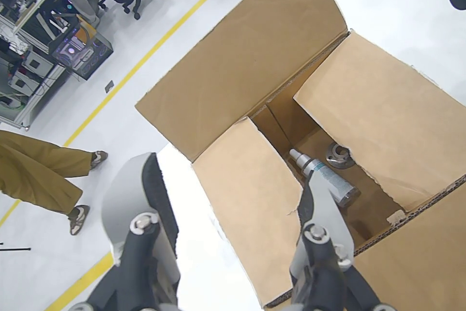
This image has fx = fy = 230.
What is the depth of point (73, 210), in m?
1.71
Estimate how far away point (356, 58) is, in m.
0.31
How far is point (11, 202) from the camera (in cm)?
251.0
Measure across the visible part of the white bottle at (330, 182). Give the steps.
Actual span ≈ 14.0 cm
Edge pixels: (293, 148), (352, 201)
Apparent span = sqrt((352 - 293)^2 + (201 - 148)^2) = 79 px
